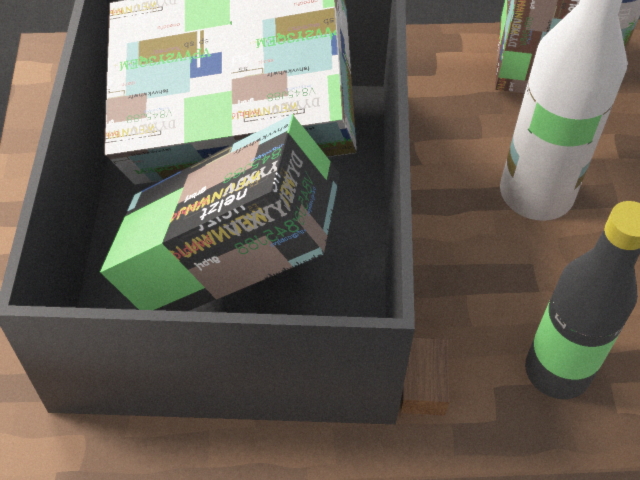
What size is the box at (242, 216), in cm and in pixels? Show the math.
Physical size ≈ 20.1 cm
Edge pixels: (113, 283), (336, 169)
Size in the image = √((336 - 113)² + (283 - 169)²) = 250 px
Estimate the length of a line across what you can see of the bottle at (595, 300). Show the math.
Physical size ≈ 5.8 cm
Edge pixels: (558, 280), (627, 318)
Size in the image = √((627 - 558)² + (318 - 280)²) = 79 px
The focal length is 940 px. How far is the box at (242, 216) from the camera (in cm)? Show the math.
Distance from the camera = focal length × physical size / size in the image = 940 × 20.1 / 250 = 75.6 cm
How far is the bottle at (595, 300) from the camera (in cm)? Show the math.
Distance from the camera = focal length × physical size / size in the image = 940 × 5.8 / 79 = 69.0 cm
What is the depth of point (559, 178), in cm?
87.8
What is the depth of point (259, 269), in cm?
72.0
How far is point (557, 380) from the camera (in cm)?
80.0
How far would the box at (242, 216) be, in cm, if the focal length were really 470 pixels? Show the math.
Distance from the camera = focal length × physical size / size in the image = 470 × 20.1 / 250 = 37.8 cm
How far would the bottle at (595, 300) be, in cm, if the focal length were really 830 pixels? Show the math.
Distance from the camera = focal length × physical size / size in the image = 830 × 5.8 / 79 = 60.9 cm
